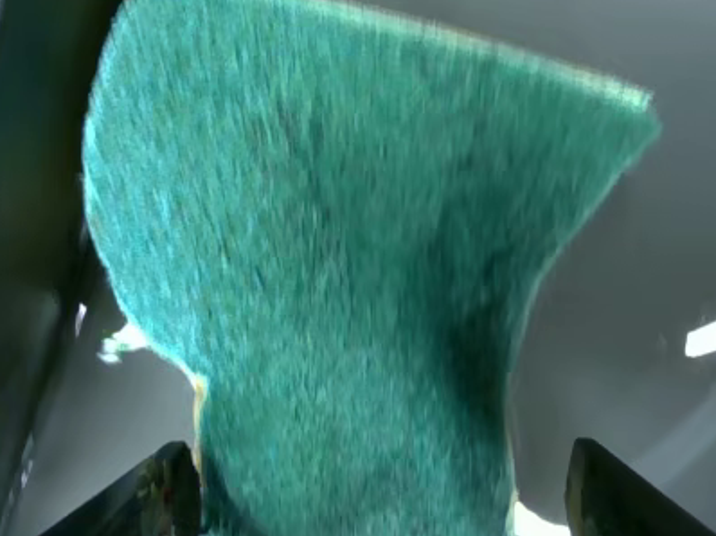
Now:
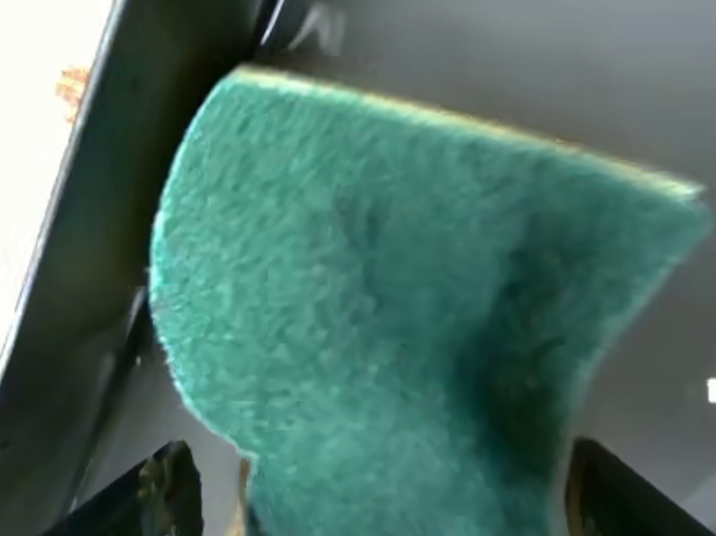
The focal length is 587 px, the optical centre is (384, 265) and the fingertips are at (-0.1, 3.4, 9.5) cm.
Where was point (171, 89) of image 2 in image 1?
out of view
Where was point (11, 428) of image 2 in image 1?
out of view
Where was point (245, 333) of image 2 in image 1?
[186, 245]
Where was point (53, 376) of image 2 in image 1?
out of view
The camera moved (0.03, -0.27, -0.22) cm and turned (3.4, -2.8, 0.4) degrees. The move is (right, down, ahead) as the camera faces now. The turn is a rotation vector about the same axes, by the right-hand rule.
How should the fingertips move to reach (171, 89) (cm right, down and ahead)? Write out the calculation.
Same point in image 1: out of view, so can't triangulate
Estimated depth: about 7.9 cm
Right of the camera = (x - centre x) * depth / focal length = (171 - 384) * 7.9 / 587 = -2.9 cm
Down from the camera = (y - centre y) * depth / focal length = (89 - 265) * 7.9 / 587 = -2.4 cm
Offset = (right, down, depth) - fingertips = (-2.9, -2.4, 7.9) - (-0.1, 3.4, 9.5) = (-2.8, -5.8, -1.6) cm
Would closing now pinch that exact spot? no
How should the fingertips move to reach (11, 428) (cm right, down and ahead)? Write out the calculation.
Same point in image 1: out of view, so can't triangulate
Estimated depth: about 8.2 cm
Right of the camera = (x - centre x) * depth / focal length = (11 - 384) * 8.2 / 587 = -5.2 cm
Down from the camera = (y - centre y) * depth / focal length = (428 - 265) * 8.2 / 587 = 2.3 cm
Offset = (right, down, depth) - fingertips = (-5.2, 2.3, 8.2) - (-0.1, 3.4, 9.5) = (-5.1, -1.1, -1.3) cm
Would closing now pinch that exact spot? no
